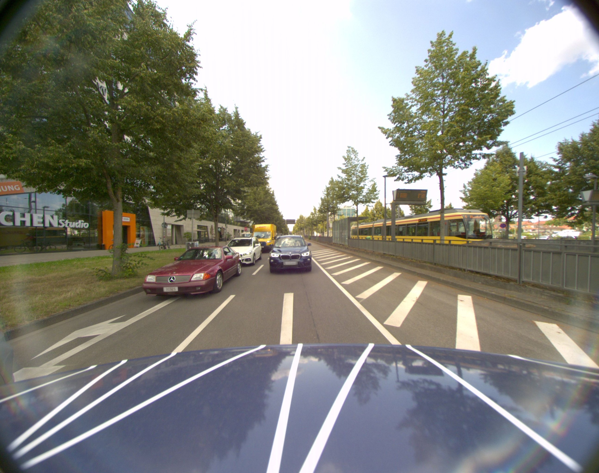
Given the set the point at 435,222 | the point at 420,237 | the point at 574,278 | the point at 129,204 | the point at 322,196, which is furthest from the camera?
the point at 322,196

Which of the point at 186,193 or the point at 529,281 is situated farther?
the point at 186,193

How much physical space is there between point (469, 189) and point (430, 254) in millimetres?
16564

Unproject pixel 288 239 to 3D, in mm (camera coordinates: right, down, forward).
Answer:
(-589, 48, 10287)

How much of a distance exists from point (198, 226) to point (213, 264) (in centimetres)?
4123

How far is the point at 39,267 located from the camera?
10234 millimetres

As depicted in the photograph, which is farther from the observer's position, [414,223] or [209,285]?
[414,223]

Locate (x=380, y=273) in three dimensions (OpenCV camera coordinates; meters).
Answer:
(3.32, 1.46, 8.79)

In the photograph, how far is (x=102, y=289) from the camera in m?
6.43

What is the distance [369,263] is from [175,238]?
34974 mm

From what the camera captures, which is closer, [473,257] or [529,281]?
[529,281]

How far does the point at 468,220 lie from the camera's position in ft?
48.6

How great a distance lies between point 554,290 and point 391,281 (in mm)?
3772

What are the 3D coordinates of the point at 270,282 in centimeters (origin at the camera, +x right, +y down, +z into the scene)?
(-110, 160, 773)

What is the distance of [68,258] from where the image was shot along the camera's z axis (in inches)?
580

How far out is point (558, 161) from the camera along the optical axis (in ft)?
68.5

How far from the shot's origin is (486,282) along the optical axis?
18.3 ft

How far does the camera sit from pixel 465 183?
753 inches

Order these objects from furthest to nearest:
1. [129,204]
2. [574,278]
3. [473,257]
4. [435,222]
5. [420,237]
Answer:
[435,222] > [420,237] > [129,204] > [473,257] > [574,278]

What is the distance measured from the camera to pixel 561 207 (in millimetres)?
21350

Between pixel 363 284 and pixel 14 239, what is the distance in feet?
133

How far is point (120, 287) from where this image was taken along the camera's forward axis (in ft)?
22.0

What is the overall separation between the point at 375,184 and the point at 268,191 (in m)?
23.5
